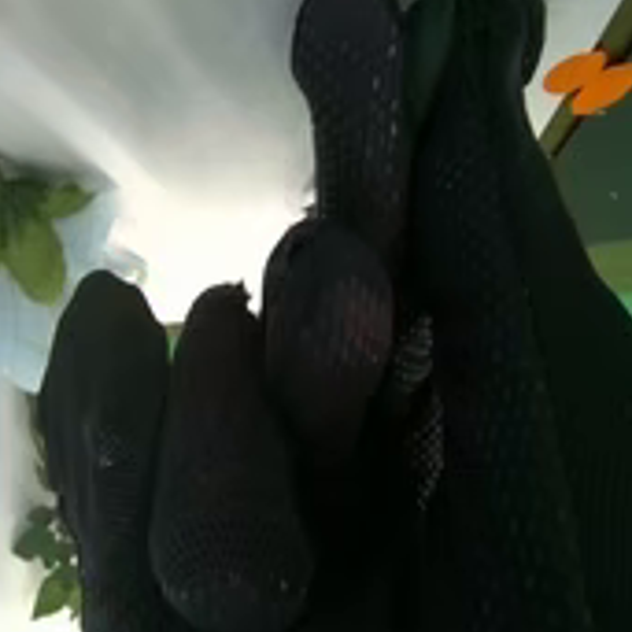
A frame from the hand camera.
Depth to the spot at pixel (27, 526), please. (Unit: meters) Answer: Approximately 2.450 m.
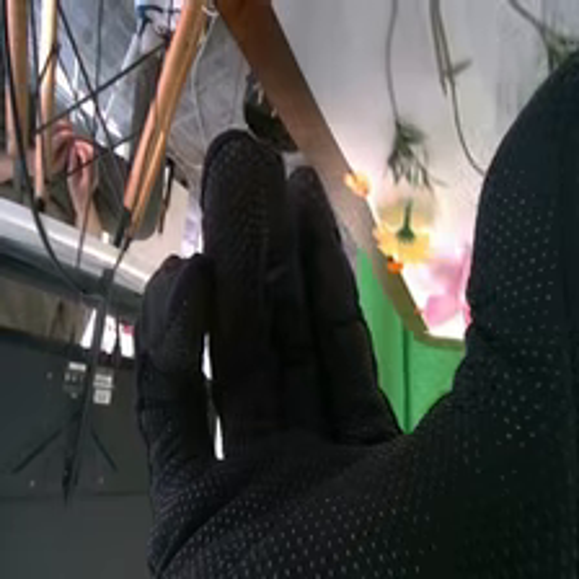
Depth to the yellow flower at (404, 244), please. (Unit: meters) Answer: Approximately 0.201 m.
